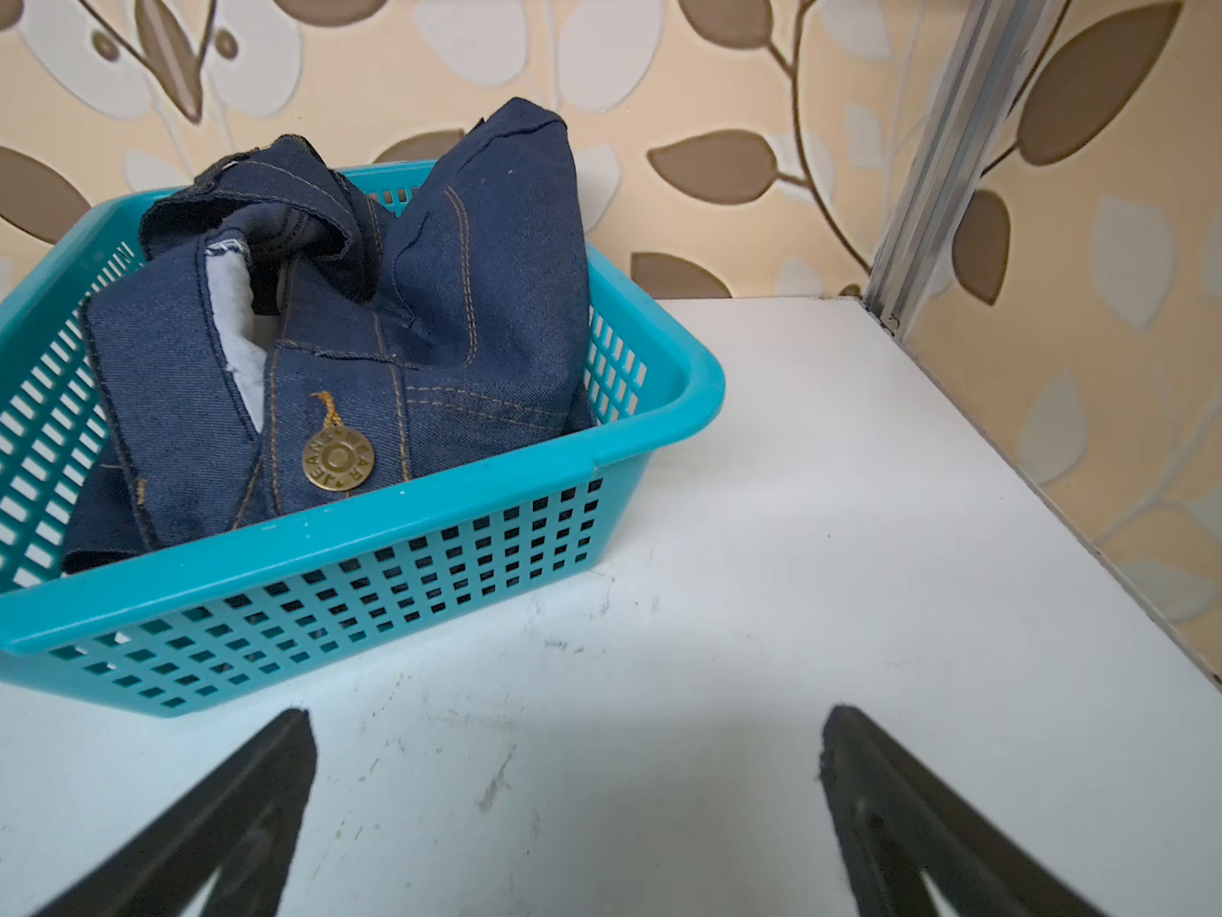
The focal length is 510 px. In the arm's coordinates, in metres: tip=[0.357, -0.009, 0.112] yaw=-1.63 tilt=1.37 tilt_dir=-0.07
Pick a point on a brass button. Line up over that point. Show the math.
Brass button: pixel (338, 460)
Going straight down, the gripper lands at: (556, 899)
Offset right in the image ≈ -0.067 m
Offset up in the image ≈ 0.078 m
Image right, in the arm's axes = (cos(yaw), sin(yaw)) = (cos(-1.63), sin(-1.63)) = (-0.059, -0.998)
Image up, in the arm's axes = (-sin(yaw), cos(yaw)) = (0.998, -0.059)
Move = offset right * image right + offset up * image up = -0.067 * (-0.059, -0.998) + 0.078 * (0.998, -0.059) = (0.082, 0.062) m
Goal = tip + move = (0.357, -0.009) + (0.082, 0.062) = (0.439, 0.053) m
Distance to move = sqrt(0.082^2 + 0.062^2) = 0.103 m
Lined up already (within 0.02 m)? 0.103 >= 0.02, so no
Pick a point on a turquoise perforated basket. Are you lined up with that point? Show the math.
Turquoise perforated basket: pixel (180, 628)
Going straight down, the gripper lands at: (556, 899)
Offset right in the image ≈ -0.108 m
Offset up in the image ≈ 0.044 m
Image right, in the arm's axes = (cos(yaw), sin(yaw)) = (cos(-1.63), sin(-1.63)) = (-0.059, -0.998)
Image up, in the arm's axes = (-sin(yaw), cos(yaw)) = (0.998, -0.059)
Move = offset right * image right + offset up * image up = -0.108 * (-0.059, -0.998) + 0.044 * (0.998, -0.059) = (0.050, 0.105) m
Goal = tip + move = (0.357, -0.009) + (0.050, 0.105) = (0.407, 0.096) m
Distance to move = sqrt(0.050^2 + 0.105^2) = 0.116 m
Lined up (within 0.02 m)? 0.116 >= 0.02, so no
